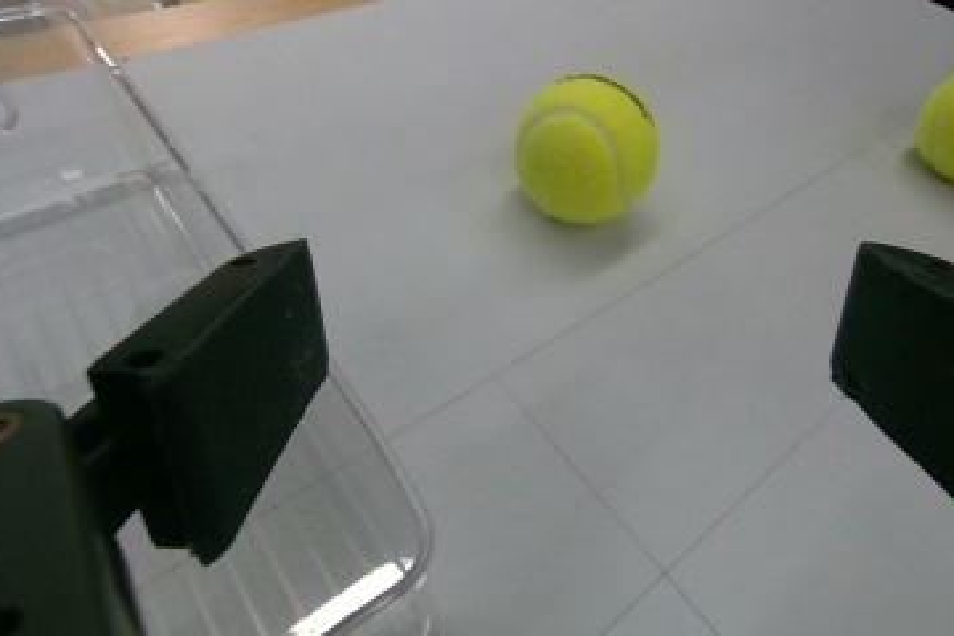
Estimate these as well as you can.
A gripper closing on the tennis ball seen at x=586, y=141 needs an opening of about 6.1 centimeters.
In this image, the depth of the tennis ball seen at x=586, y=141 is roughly 23.4 centimeters.
